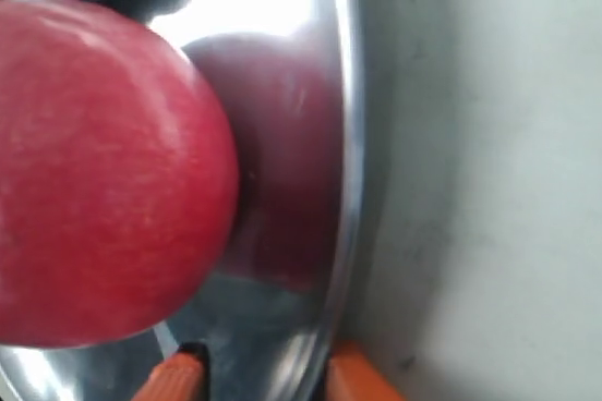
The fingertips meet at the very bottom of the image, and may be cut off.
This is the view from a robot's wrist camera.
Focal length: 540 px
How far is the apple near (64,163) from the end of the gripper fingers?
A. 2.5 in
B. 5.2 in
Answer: A
